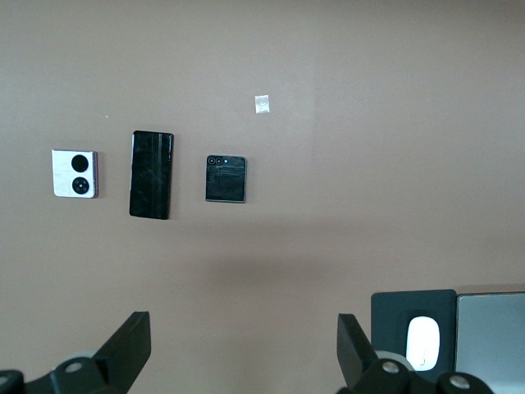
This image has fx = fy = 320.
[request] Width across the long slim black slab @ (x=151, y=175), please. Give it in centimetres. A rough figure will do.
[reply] Roughly 7 cm.
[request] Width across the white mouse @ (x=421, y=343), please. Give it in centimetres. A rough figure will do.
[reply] Roughly 6 cm.
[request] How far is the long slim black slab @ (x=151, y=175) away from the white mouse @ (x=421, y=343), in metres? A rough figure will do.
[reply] Straight line: 0.59 m.
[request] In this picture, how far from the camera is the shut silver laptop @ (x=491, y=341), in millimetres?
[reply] Somewhere near 597 mm.
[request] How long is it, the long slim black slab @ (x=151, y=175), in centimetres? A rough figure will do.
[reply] 15 cm end to end.
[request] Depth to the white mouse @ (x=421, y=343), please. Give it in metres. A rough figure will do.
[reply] Looks like 0.60 m.
